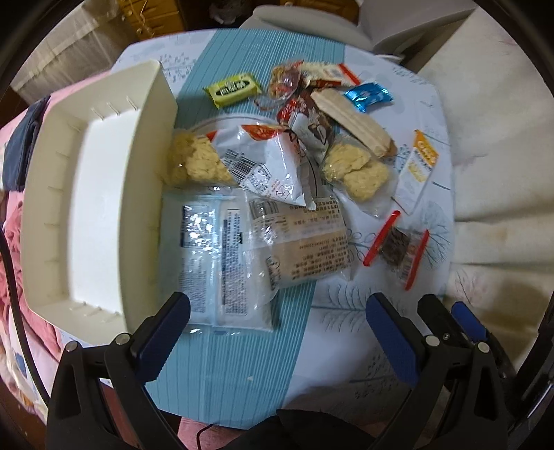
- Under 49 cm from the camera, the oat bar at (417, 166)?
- Yes.
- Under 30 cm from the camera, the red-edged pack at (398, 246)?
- Yes.
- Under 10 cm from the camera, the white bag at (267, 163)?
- No.
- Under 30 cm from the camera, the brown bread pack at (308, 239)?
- Yes.
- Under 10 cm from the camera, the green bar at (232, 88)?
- No.
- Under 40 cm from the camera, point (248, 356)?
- Yes.
